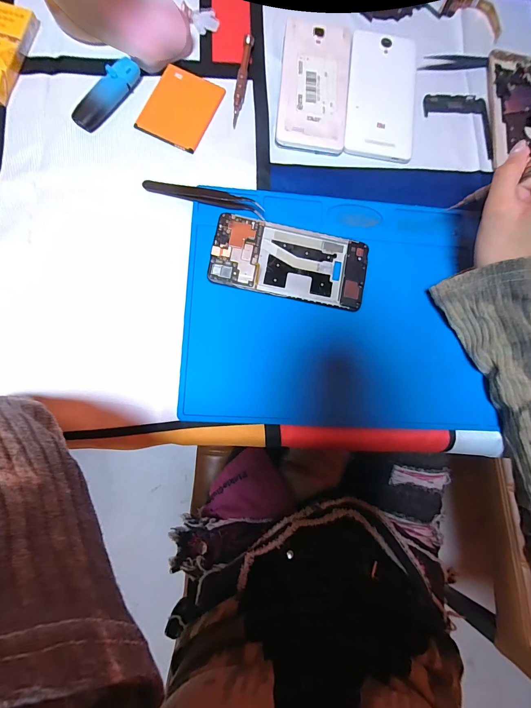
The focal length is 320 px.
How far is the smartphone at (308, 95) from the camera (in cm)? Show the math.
Edges: (320, 25), (308, 151)
True span parallel to the image plane ≈ 13.4 cm
Apparent span = sqrt((320 - 308)^2 + (151 - 25)^2) = 127 px
Distance from the camera = focal length * true span / apparent span = 320 * 13.4 / 127 = 33.8 cm
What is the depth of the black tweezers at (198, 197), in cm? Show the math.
Edges: (143, 181), (264, 210)
True span parallel to the image plane ≈ 11.9 cm
Apparent span = sqrt((264 - 143)^2 + (210 - 181)^2) = 124 px
Distance from the camera = focal length * true span / apparent span = 320 * 11.9 / 124 = 30.7 cm
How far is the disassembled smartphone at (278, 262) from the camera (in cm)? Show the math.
Edges: (211, 246), (365, 279)
True span parallel to the image plane ≈ 15.4 cm
Apparent span = sqrt((365 - 211)^2 + (279 - 246)^2) = 157 px
Distance from the camera = focal length * true span / apparent span = 320 * 15.4 / 157 = 31.4 cm
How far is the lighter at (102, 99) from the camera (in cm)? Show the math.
Edges: (133, 60), (82, 128)
True span parallel to the image plane ≈ 8.3 cm
Apparent span = sqrt((133 - 82)^2 + (128 - 60)^2) = 85 px
Distance from the camera = focal length * true span / apparent span = 320 * 8.3 / 85 = 31.2 cm
